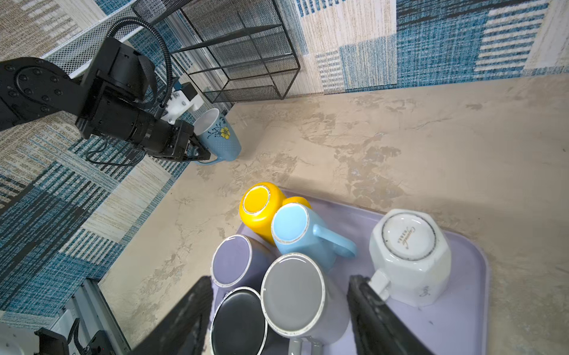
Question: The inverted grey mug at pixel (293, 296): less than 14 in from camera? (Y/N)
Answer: Y

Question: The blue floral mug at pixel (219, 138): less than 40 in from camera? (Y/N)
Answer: Y

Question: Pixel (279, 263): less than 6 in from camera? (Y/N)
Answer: N

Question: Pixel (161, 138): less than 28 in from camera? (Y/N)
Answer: Y

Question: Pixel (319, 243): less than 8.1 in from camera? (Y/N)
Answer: N

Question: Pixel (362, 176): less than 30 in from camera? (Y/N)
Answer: Y

